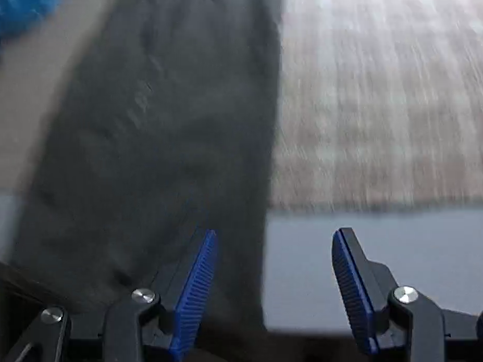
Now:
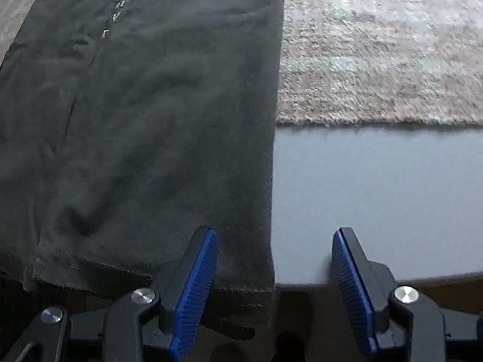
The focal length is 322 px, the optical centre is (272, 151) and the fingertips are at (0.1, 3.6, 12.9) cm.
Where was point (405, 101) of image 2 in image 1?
[375, 185]
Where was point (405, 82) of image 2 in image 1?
[376, 167]
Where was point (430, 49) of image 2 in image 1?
[403, 132]
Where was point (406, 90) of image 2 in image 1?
[376, 174]
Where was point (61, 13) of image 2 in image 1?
[91, 89]
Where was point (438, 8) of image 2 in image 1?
[417, 87]
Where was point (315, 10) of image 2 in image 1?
[305, 98]
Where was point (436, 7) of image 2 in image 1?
[415, 86]
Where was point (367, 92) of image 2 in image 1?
[343, 178]
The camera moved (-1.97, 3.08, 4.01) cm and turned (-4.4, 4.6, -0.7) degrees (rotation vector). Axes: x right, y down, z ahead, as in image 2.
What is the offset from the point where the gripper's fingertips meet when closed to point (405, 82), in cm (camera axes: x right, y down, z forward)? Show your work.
Same point in image 1: (376, 167)
Lens distortion: too large to triangulate
Depth ≈ 15.0 cm
Right of the camera ≈ 6.7 cm
Down from the camera ≈ -3.5 cm
From the fingertips = (right, down, depth) − fingertips = (6.7, -3.5, 15.0) − (0.1, 3.6, 12.9) = (6.6, -7.1, 2.1) cm
Between the fingers? no
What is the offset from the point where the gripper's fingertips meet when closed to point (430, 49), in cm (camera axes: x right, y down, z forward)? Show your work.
Same point in image 1: (403, 132)
Lens distortion: too large to triangulate
Depth ≈ 15.6 cm
Right of the camera ≈ 8.8 cm
Down from the camera ≈ -5.6 cm
From the fingertips = (right, down, depth) − fingertips = (8.8, -5.6, 15.6) − (0.1, 3.6, 12.9) = (8.7, -9.2, 2.7) cm
Between the fingers? no
